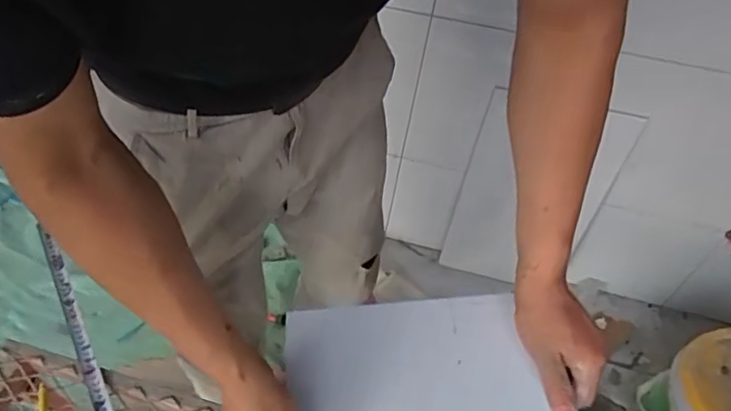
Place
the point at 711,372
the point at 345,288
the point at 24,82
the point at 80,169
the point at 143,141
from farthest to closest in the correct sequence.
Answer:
the point at 711,372
the point at 345,288
the point at 143,141
the point at 80,169
the point at 24,82

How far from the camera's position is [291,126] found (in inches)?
26.79

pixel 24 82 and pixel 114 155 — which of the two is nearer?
pixel 24 82

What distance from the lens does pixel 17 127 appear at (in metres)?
0.38

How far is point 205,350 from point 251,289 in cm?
31.8

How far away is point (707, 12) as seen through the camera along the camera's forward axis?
56.25 inches

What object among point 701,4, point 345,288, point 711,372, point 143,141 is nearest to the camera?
point 143,141

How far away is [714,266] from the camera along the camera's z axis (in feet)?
5.05

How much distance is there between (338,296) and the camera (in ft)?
3.26

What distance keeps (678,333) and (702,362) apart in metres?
0.41

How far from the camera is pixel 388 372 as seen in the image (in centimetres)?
65.2

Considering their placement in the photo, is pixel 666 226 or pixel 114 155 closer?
pixel 114 155

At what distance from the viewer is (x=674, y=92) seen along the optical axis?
1403mm

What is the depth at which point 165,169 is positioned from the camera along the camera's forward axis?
0.63m

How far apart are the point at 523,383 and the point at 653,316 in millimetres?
1215

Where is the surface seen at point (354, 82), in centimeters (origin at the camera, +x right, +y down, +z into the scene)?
(-1.6, -15.6, 75.7)

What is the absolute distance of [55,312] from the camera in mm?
1516

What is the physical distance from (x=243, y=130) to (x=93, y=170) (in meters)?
0.23

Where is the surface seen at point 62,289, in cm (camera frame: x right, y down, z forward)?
(-46.1, 12.7, 84.9)

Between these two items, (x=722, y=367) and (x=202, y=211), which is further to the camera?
(x=722, y=367)

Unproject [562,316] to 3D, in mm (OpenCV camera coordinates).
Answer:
(195, 112, 602)

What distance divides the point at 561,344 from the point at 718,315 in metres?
1.32

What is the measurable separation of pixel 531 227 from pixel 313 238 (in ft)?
1.23
